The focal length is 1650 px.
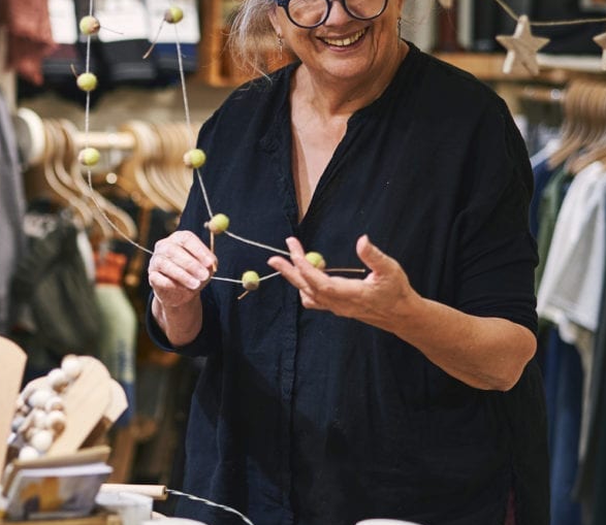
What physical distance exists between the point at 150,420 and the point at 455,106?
3.16 metres

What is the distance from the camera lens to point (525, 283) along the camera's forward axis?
2.03 meters

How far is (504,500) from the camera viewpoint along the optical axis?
213 centimetres

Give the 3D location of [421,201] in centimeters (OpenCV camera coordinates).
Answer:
(15, -8, 208)

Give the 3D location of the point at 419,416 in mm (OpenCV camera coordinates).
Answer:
(146, 193, 2087)

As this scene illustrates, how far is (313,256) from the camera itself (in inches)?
67.2

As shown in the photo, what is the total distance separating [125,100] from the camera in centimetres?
545

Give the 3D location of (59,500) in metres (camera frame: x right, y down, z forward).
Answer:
(-0.22, 0.22, 1.51)

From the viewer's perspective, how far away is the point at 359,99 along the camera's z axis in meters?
2.18

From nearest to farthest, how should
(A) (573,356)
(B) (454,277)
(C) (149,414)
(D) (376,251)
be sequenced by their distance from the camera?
(D) (376,251), (B) (454,277), (A) (573,356), (C) (149,414)

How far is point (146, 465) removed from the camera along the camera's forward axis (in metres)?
5.31

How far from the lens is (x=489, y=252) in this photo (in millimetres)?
2049

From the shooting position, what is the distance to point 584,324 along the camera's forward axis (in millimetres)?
4205

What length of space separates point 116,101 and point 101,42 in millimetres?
349

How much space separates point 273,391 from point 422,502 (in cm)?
24

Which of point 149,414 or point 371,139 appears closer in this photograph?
point 371,139

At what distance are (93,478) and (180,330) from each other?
0.63 m

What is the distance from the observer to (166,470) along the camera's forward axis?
17.1ft

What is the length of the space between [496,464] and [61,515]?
755 mm

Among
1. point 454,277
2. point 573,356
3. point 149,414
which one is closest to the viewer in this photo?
point 454,277

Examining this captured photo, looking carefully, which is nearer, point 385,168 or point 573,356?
point 385,168

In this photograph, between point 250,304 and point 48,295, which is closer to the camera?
point 250,304

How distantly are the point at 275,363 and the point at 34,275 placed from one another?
2667 millimetres
